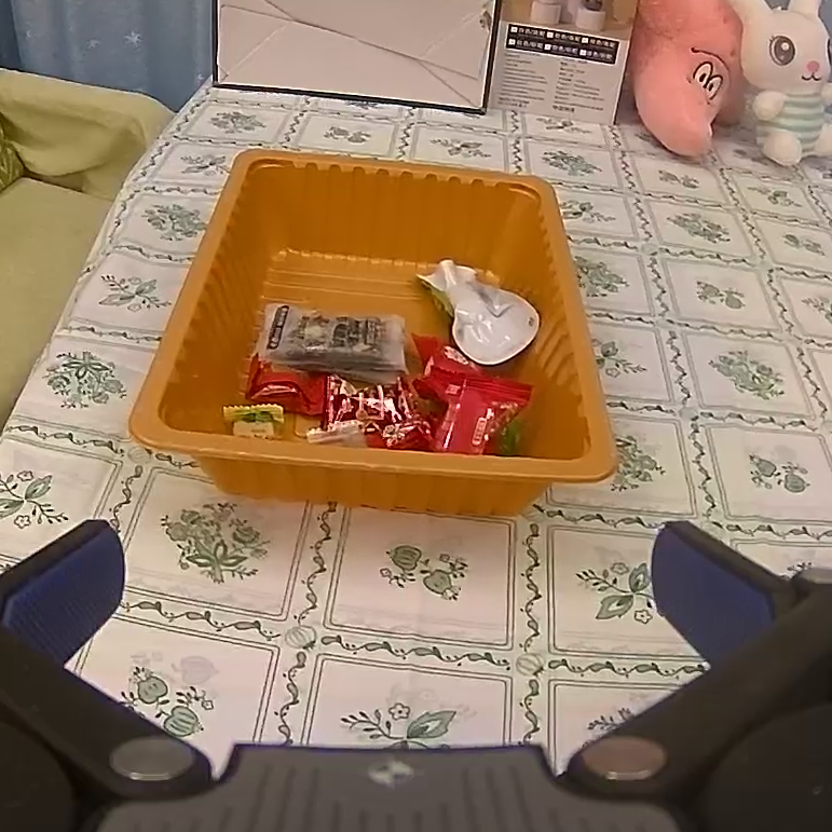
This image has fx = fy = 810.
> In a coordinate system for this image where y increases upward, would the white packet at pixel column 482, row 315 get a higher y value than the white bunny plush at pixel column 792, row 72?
no
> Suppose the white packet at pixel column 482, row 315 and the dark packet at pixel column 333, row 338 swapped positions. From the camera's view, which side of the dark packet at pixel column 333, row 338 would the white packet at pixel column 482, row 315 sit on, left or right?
left
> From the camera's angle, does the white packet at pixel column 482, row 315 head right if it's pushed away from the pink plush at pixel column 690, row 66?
no
